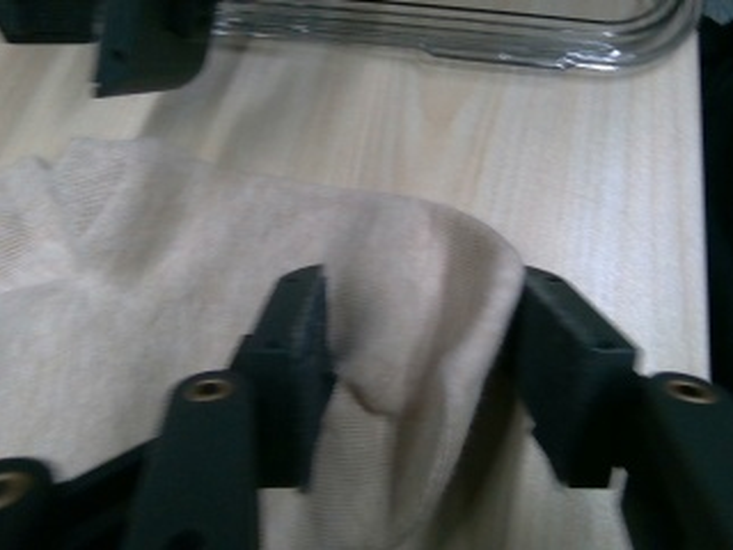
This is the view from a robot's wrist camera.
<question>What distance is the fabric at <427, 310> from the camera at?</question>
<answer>Approximately 99 mm.</answer>
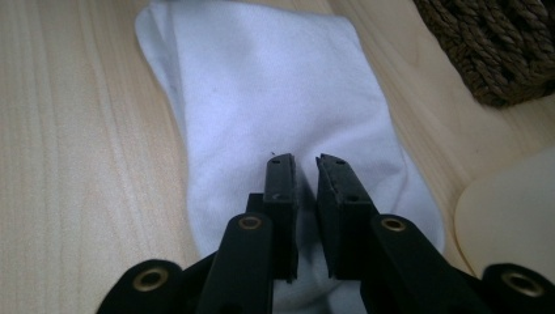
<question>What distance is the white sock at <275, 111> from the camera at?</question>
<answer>Approximately 94 mm.</answer>
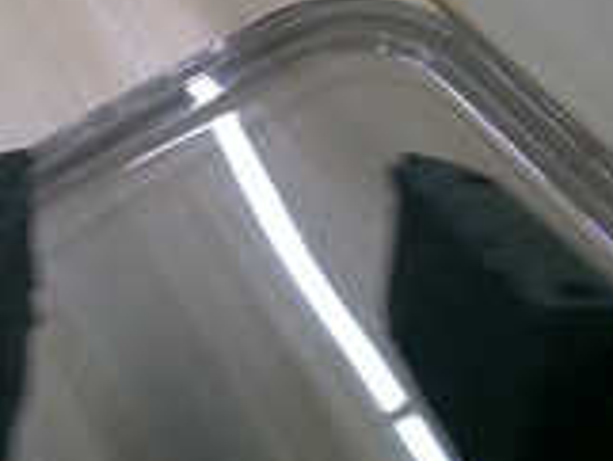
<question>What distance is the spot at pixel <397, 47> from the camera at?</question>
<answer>Approximately 161 mm.</answer>
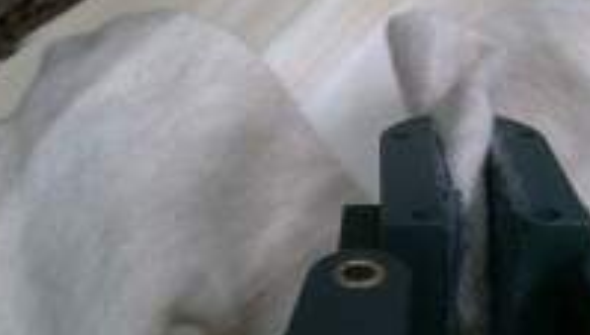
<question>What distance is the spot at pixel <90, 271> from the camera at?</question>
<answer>Approximately 101 mm.</answer>
